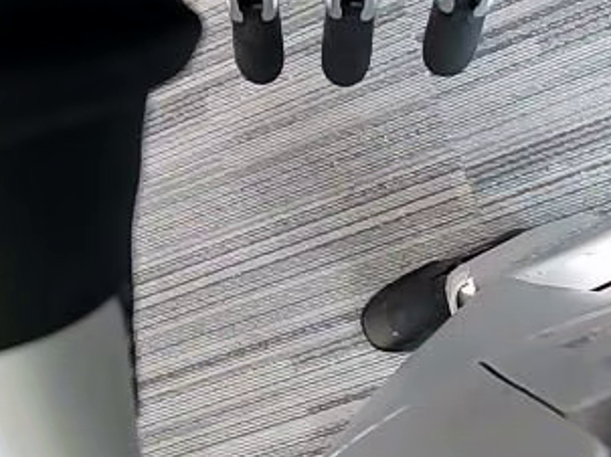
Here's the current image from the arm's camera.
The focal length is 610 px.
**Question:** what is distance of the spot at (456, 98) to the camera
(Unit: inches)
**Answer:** Maybe 21.5 inches.

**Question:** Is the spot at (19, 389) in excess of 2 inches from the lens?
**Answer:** yep

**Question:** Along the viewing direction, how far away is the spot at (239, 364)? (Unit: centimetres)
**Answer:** That's 59.4 centimetres.

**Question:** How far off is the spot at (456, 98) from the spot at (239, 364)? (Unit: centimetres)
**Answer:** My estimate is 32.3 centimetres.

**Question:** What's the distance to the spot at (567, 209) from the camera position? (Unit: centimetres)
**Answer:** About 51.6 centimetres.

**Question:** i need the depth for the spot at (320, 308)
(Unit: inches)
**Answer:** 22.8 inches.

